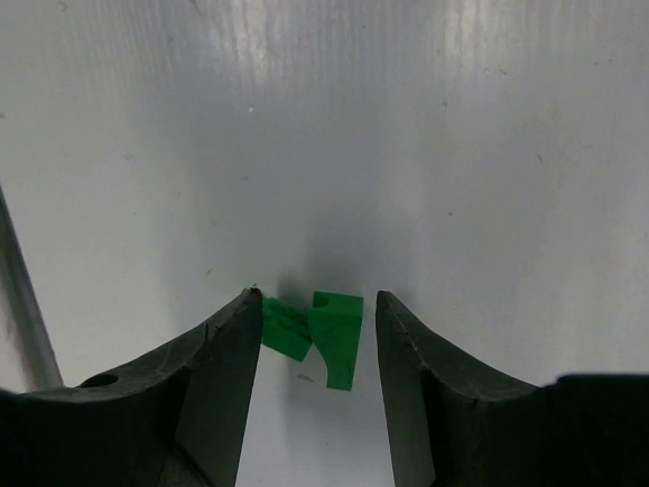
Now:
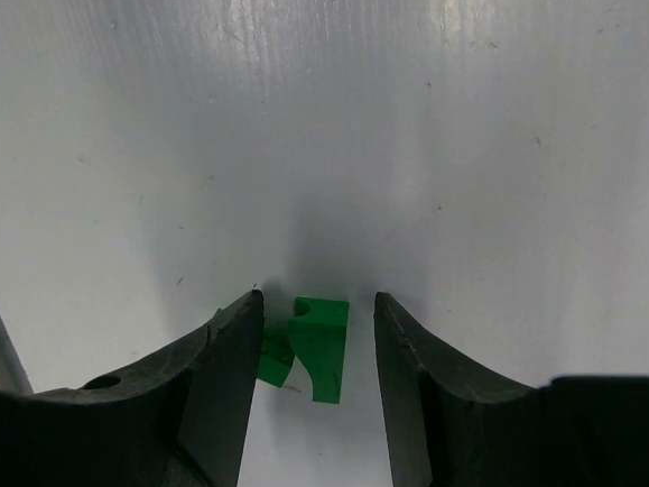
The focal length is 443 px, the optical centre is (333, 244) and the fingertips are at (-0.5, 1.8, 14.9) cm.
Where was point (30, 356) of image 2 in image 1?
[61, 339]
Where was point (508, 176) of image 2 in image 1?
[512, 188]
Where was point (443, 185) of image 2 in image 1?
[453, 194]
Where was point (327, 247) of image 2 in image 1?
[344, 245]
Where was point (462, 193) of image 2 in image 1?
[470, 202]
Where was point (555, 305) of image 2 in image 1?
[552, 306]
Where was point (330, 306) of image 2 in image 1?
[346, 300]
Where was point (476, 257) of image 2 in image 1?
[481, 260]
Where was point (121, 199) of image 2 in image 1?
[161, 194]
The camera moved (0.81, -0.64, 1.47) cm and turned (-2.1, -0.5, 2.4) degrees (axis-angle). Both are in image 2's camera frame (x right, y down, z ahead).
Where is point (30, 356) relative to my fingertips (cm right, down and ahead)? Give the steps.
Same point in image 1: (61, 339)
Lens distortion: small
With the camera's turn undone = (61, 339) rotated by (2.1, 0.5, -2.4) degrees = (72, 333)
Shift in x = 72 − 30 = 42 px
Pixels from centre = 72 − 333 = -261 px
Depth = (focal length × move right − pixels from centre × move ahead) / shift = (443 × 0.81 − (-261) × 1.47) / 42 = (358.83 − (-383.67)) / 42 = 742.5 / 42 = 17.7 cm
Right of the camera ≈ -12.3 cm
Down from the camera ≈ 4.5 cm
Offset = (right, down, depth) − fingertips = (-12.3, 4.5, 17.7) − (-0.5, 1.8, 14.9) = (-11.8, 2.7, 2.8) cm
Is that point where the fingertips would close? no
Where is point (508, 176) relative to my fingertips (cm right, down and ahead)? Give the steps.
Same point in image 1: (512, 188)
Lens distortion: small
With the camera's turn undone = (512, 188) rotated by (2.1, 0.5, -2.4) degrees = (515, 164)
Shift in y = 164 − 176 = -12 px
Pixels from centre = 164 − 244 = -80 px
Depth = (focal length × move down − pixels from centre × move ahead) / shift = (443 × (-0.64) − (-80) × 1.47) / (-12) = (-283.52 − (-117.6)) / (-12) = -165.92 / (-12) = 13.8 cm
Right of the camera = (x − centre x) × depth / focal length = (508 − 333) × 13.8 / 443 = 5.5 cm
Down from the camera = (y − centre y) × depth / focal length = (176 − 244) × 13.8 / 443 = -2.1 cm
Offset = (right, down, depth) − fingertips = (5.5, -2.1, 13.8) − (-0.5, 1.8, 14.9) = (6.0, -3.9, -1.1) cm
Is that point where the fingertips would close? no
